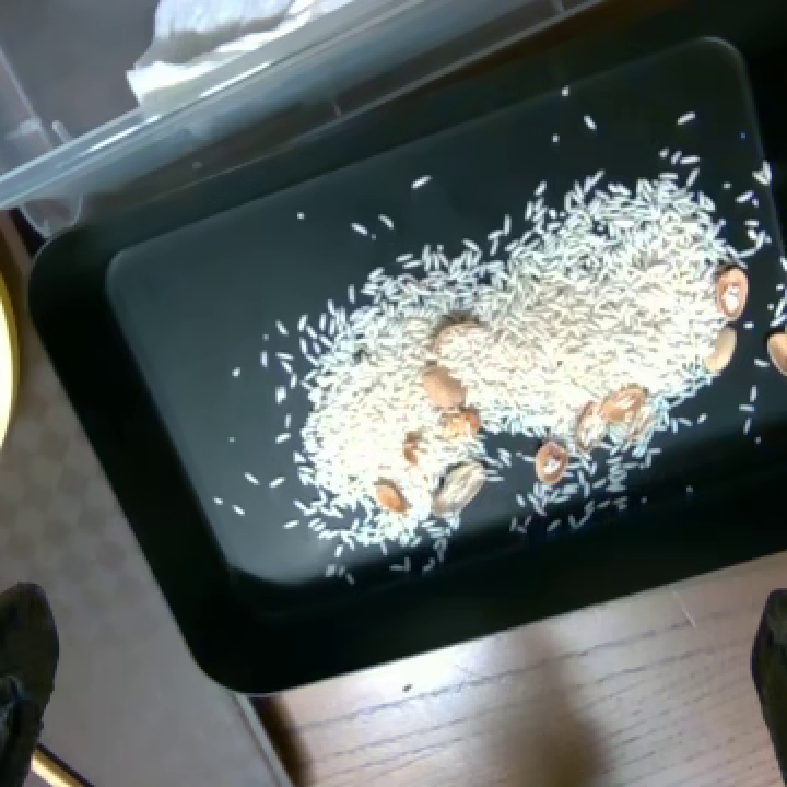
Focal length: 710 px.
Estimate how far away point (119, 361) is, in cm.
27.7
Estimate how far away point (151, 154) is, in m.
0.245
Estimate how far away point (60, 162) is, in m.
0.166
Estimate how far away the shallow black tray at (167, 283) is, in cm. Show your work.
True span ≈ 20.2 cm
Opposite edges: (413, 97), (558, 610)
Span in the image = √((558 − 413)² + (610 − 97)²) = 533 px
Depth = focal length × true span / span in the image = 710 × 20.2 / 533 = 26.9 cm
